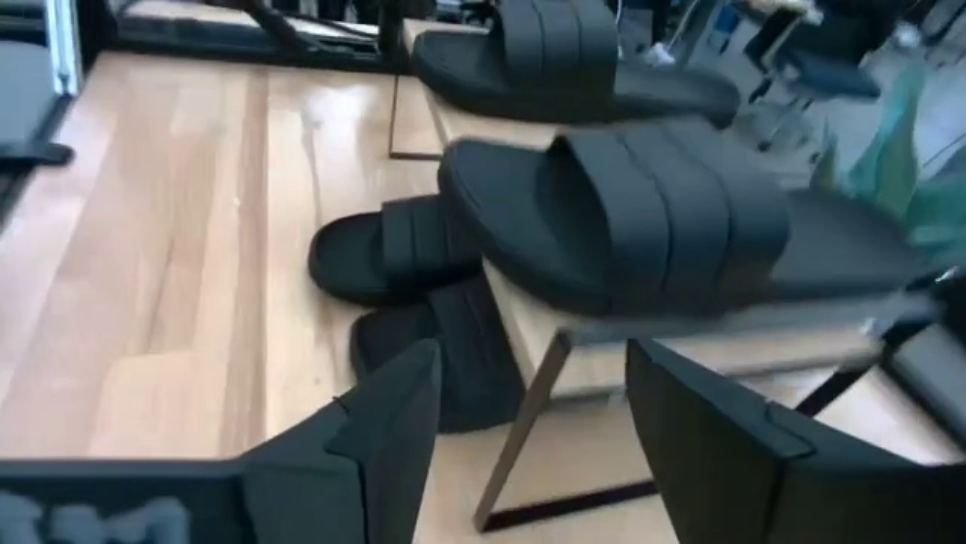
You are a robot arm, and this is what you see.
(1) How much should the end effector move right or left, up or down, and forward or back to get to the strap @ (559, 32)?
Solution: 37 millimeters right, then 91 millimeters up, then 251 millimeters forward
